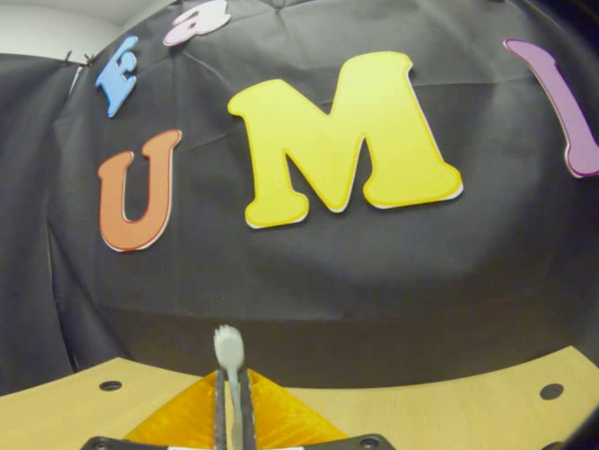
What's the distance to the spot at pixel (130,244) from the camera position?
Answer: Close to 58.7 cm.
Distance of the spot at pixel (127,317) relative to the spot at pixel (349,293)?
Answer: Just about 53.7 cm.
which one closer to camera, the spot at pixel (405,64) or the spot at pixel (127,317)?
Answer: I'd say the spot at pixel (405,64).
